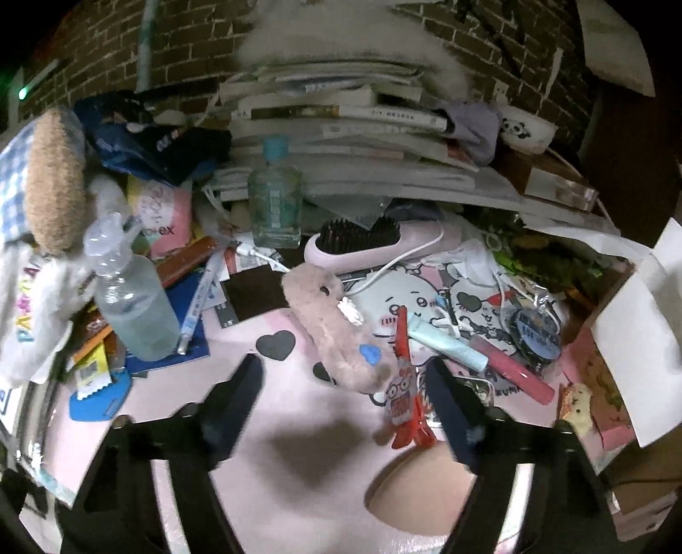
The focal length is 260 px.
Depth to the plush at (337, 328), please. Roughly is fine.
6 inches.
Report the depth value at the point at (222, 335). Roughly is fine.
7 inches.
Taking 2 inches as the threshold, is the point at (128, 288) beyond it from the camera? (Y/N)
Y.
Figure out whether the point at (503, 305) or the point at (387, 428) is nearer the camera.
The point at (387, 428).
how much further back is the point at (388, 458) compared to the point at (195, 410)
Roughly is fine.
3 inches.
How far does the camera sit from the point at (379, 393)? Roughly is fine.
7 inches.
